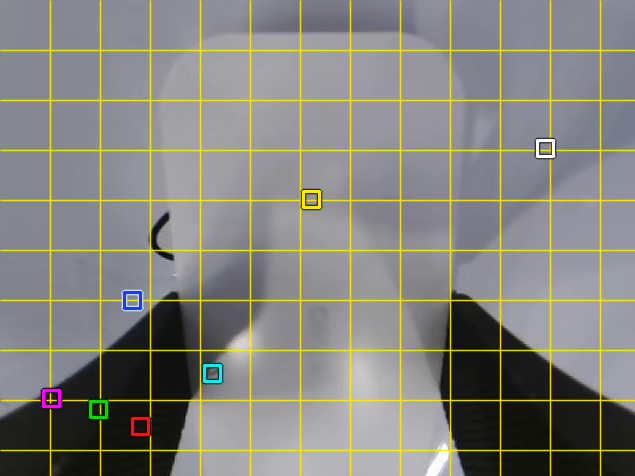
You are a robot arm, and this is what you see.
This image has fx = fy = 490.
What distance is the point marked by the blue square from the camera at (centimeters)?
15.9 centimetres
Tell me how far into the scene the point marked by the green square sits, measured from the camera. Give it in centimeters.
7.2 centimetres
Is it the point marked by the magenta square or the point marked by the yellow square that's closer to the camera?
the point marked by the magenta square
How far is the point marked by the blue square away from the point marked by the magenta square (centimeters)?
8.5 centimetres
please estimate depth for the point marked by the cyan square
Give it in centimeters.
11.6 centimetres
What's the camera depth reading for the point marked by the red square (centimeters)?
8.4 centimetres
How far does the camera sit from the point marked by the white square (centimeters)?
13.9 centimetres
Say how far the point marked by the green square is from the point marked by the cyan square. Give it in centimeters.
4.5 centimetres
